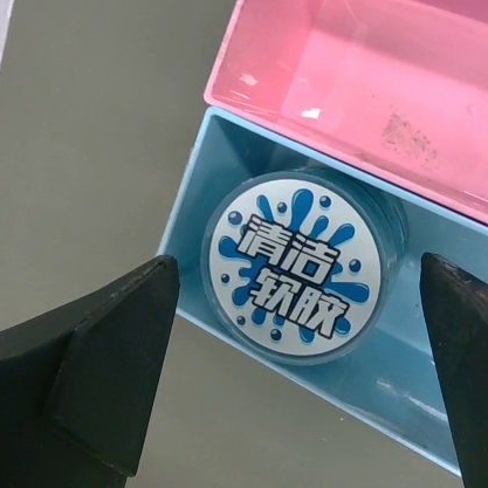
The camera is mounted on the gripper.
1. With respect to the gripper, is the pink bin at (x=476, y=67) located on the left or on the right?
right
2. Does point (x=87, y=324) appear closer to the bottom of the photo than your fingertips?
yes
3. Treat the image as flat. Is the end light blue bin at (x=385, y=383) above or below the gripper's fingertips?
below
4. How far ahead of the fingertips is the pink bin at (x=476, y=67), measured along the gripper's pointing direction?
87 millimetres
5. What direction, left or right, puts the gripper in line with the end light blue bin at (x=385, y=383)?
right
